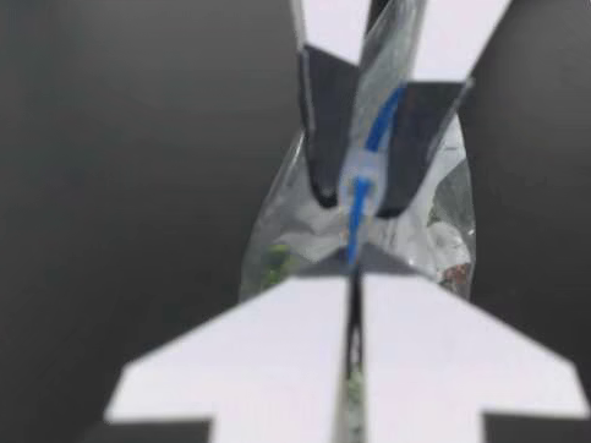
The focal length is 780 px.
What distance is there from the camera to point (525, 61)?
1.529 feet

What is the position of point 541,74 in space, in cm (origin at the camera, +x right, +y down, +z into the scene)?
(14.6, -8.8, 45.8)

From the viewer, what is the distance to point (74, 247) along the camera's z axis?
1.139 ft

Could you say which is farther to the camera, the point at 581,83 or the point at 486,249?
the point at 581,83

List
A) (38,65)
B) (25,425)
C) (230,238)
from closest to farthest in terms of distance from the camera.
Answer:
(25,425) → (230,238) → (38,65)

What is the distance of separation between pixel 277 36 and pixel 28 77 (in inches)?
5.54

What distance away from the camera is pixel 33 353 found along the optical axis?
310 millimetres

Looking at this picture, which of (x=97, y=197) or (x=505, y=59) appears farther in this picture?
(x=505, y=59)

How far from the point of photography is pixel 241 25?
472 mm

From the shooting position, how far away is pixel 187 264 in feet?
1.12

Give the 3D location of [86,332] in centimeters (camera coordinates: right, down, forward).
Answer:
(-8.3, 4.4, 31.7)

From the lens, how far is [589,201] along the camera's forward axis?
1.254 feet

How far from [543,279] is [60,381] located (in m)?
0.21

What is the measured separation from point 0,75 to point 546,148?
295 millimetres

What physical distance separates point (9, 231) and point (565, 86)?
311 millimetres

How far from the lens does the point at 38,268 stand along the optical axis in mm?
339

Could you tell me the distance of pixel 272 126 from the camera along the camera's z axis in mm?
406
